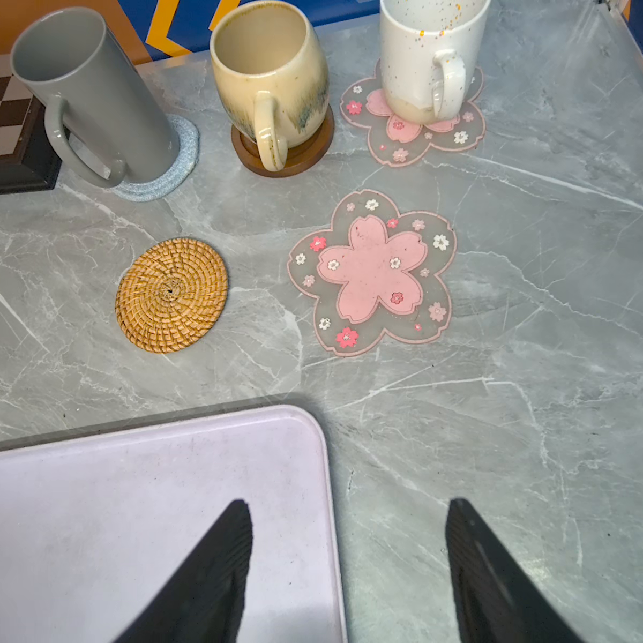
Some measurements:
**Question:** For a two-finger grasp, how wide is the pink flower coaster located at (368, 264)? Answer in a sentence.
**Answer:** I'd say 14.7 centimetres.

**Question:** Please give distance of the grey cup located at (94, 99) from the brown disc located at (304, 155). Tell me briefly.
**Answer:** approx 17.8 centimetres

